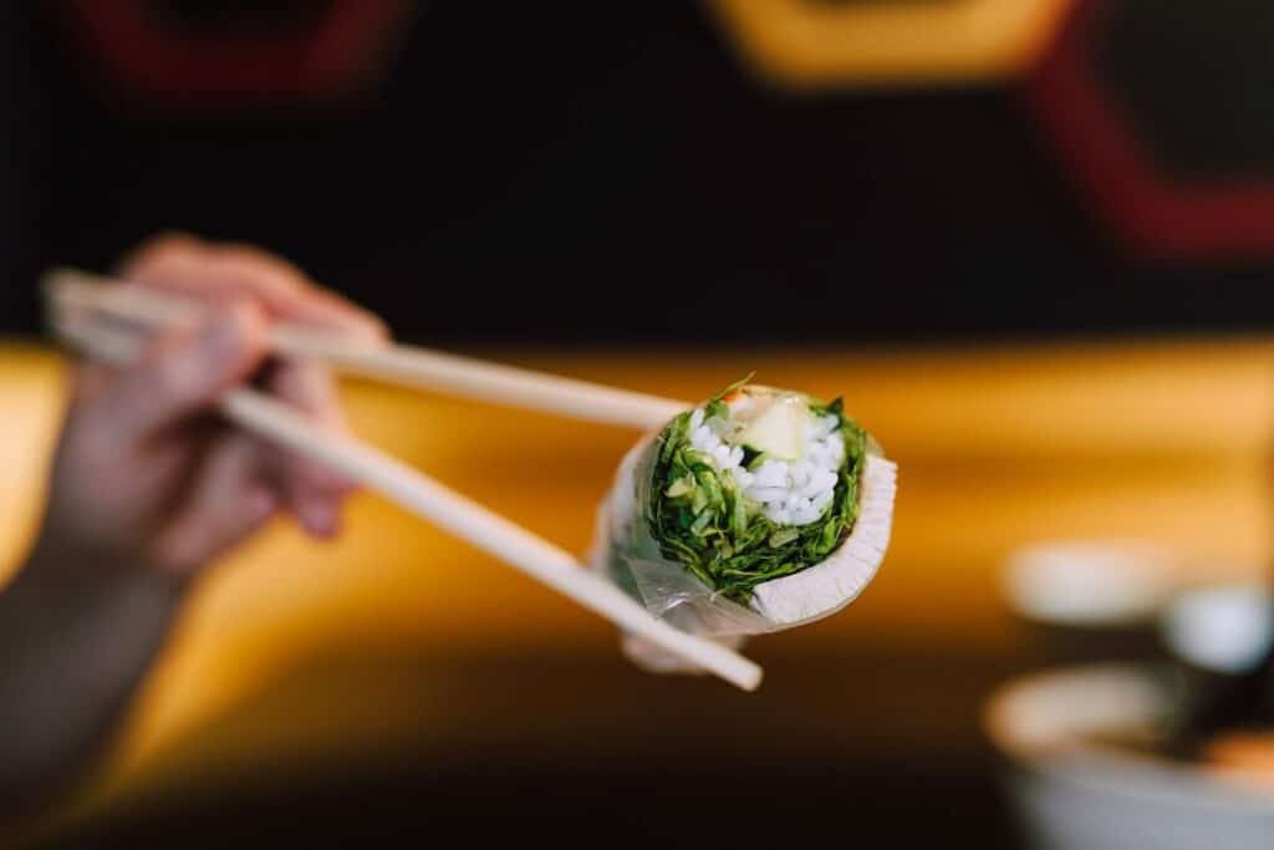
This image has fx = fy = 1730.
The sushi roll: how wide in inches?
About 1.9 inches.

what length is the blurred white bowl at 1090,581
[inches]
About 3.4 inches.

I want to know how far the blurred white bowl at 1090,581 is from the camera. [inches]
About 32.9 inches.

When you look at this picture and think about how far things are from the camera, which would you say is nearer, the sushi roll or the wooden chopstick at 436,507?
The sushi roll.

